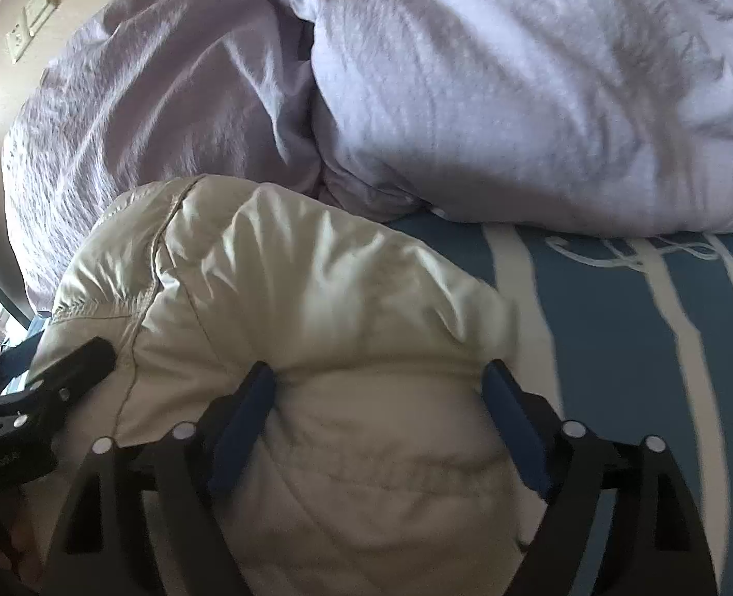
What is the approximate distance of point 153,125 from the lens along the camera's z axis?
187mm

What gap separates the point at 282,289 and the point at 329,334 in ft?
0.082

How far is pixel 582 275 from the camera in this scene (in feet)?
0.637

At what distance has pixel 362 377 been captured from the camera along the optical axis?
113mm

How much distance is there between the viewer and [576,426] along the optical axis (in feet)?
0.219

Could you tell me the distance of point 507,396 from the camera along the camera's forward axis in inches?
3.52

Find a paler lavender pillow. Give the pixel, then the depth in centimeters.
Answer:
[535, 77], 13.1 centimeters

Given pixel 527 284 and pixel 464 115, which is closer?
pixel 464 115

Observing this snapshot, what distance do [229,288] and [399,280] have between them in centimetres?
6.5

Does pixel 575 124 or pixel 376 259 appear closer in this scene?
pixel 376 259

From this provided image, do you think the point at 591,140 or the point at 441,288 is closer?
the point at 441,288

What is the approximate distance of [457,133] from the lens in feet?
0.562

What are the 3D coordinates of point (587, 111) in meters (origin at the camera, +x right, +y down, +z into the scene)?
(0.133, -0.111, 0.132)

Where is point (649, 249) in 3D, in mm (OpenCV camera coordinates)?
(244, -38, 191)

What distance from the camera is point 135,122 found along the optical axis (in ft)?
0.595

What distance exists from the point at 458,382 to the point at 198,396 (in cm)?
9.9

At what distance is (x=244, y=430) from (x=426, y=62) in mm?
200

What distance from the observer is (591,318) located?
0.570ft
